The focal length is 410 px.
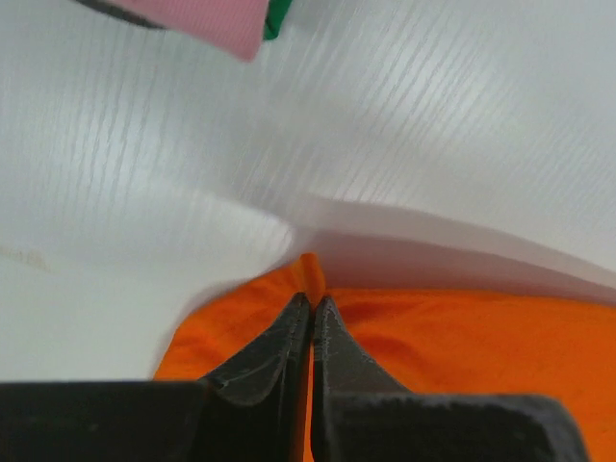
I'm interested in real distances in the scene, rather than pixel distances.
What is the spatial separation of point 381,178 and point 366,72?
0.131 ft

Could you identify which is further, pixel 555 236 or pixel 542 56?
pixel 555 236

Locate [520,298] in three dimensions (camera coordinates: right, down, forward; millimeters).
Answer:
(102, 33, 191)

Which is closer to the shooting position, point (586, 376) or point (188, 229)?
point (188, 229)

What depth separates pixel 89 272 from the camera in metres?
0.177

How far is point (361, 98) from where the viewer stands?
0.470 feet

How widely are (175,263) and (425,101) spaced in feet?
0.387

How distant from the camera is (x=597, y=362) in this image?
0.211 meters

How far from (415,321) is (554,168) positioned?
0.088m

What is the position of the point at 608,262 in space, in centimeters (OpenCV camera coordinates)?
(14.3, 1.5, 18.5)

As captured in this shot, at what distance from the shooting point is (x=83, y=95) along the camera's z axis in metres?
0.141

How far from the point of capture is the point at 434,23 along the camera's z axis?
0.431ft

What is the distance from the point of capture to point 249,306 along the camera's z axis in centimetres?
18.3

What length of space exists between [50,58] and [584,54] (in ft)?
0.581

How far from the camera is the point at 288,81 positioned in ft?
0.459

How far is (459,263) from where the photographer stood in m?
0.182

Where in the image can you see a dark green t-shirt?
(275,18)

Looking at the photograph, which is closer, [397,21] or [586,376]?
[397,21]
